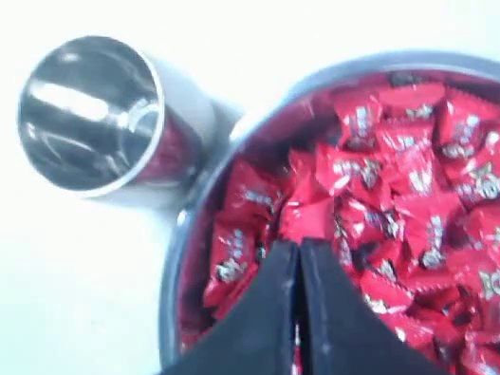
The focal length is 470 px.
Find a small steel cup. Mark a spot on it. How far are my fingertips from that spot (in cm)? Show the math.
Where the fingertips would meet: pixel (300, 271), depth ≈ 12.0 cm
Small steel cup: pixel (117, 126), depth ≈ 24.1 cm
Ahead = object depth − fingertip depth = 24.1 − 12.0 = 12.1 cm
Right of the fingertips ≈ -9.4 cm
Down from the fingertips ≈ -4.2 cm
Total distance = √(ahead² + right² + down²) = √(12.1² + (-9.4)² + (-4.2)²) = 15.9 cm
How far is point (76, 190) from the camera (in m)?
0.189
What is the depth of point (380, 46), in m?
0.252
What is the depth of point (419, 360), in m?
0.068
